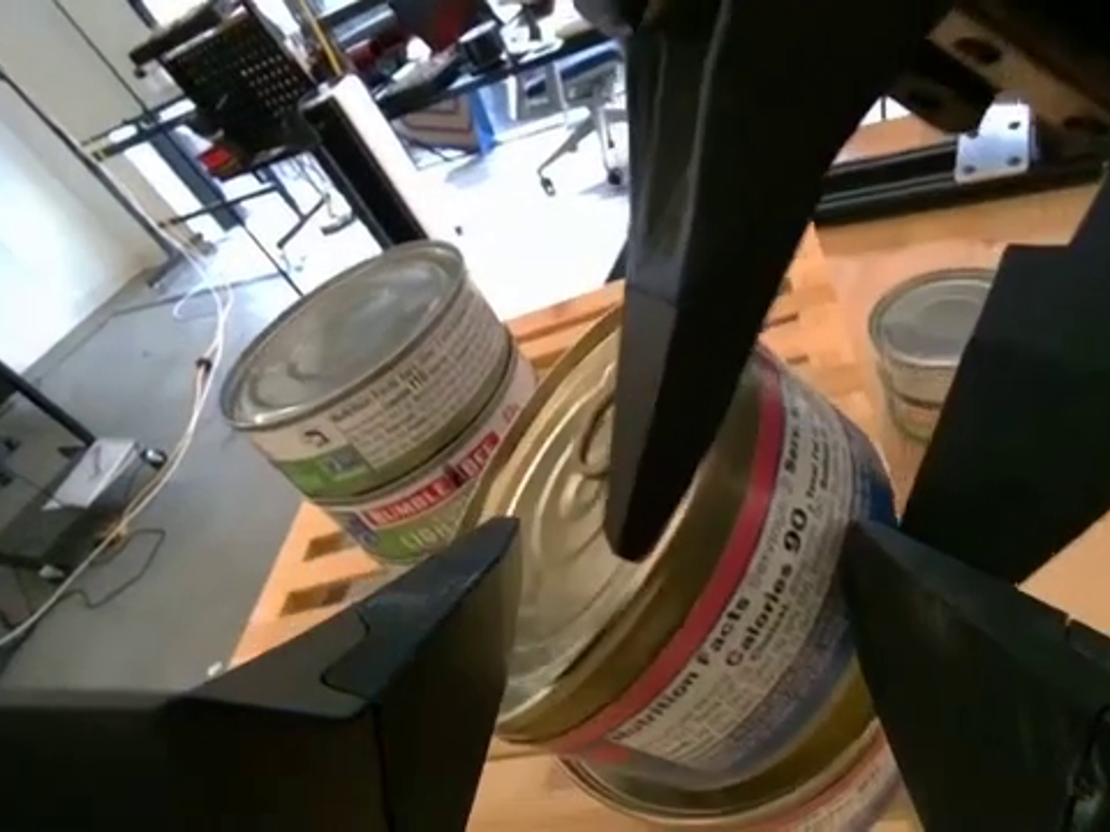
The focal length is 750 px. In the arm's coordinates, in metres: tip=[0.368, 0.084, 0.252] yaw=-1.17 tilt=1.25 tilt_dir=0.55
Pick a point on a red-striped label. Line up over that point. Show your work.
Red-striped label: pixel (750, 576)
Going straight down, the gripper lands at: (686, 553)
Offset right in the image ~ 0.009 m
Offset up in the image ~ -0.008 m
Image right, in the arm's axes = (cos(yaw), sin(yaw)) = (cos(-1.17), sin(-1.17)) = (0.390, -0.921)
Image up, in the arm's axes = (-sin(yaw), cos(yaw)) = (0.921, 0.390)
Move = offset right * image right + offset up * image up = 0.009 * (0.390, -0.921) + (-0.008) * (0.921, 0.390) = (-0.004, -0.011) m
Target = tip + move = (0.368, 0.084) + (-0.004, -0.011) = (0.364, 0.073) m
Distance to move = sqrt((-0.004)**2 + (-0.011)**2) = 0.012 m
Lined up already (within 0.02 m)? 0.012 < 0.02, so yes
